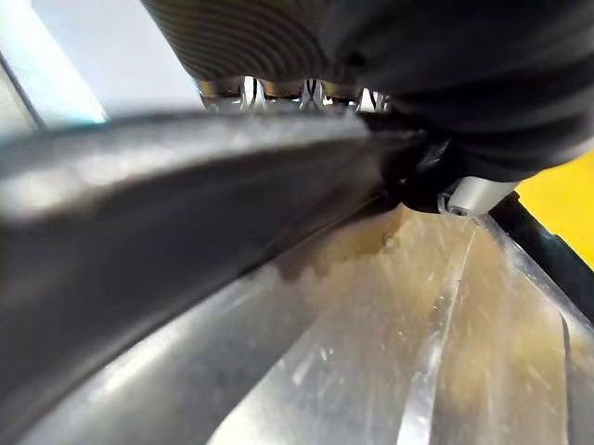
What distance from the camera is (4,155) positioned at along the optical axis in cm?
3.8

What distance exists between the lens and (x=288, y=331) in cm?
8.6

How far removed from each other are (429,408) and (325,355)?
45 millimetres

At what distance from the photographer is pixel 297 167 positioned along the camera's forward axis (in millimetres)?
67

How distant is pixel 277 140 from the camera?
0.060m

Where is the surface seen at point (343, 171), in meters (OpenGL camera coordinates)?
(0.011, 0.019, -0.082)

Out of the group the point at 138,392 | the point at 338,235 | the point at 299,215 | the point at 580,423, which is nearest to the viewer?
the point at 138,392

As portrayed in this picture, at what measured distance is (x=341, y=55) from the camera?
63 mm

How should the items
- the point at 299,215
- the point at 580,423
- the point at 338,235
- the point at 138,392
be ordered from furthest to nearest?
the point at 580,423 → the point at 338,235 → the point at 299,215 → the point at 138,392

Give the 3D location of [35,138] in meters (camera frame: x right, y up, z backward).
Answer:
(-0.038, 0.014, -0.041)

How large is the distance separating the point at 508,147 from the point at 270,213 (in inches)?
2.42

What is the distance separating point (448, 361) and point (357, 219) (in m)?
0.067

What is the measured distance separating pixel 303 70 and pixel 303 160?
24mm

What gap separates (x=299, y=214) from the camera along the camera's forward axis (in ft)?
0.271

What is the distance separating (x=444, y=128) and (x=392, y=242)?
0.062 m

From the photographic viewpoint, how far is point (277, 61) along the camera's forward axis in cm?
7.0

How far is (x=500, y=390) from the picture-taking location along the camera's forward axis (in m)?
0.123

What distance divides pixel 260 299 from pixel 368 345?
4.2 cm

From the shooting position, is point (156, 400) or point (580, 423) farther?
point (580, 423)

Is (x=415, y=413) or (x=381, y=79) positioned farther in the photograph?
(x=415, y=413)

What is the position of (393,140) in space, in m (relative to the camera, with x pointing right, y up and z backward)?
(0.026, 0.029, -0.085)

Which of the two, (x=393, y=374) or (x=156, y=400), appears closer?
(x=156, y=400)

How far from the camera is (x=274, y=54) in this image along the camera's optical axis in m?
0.068
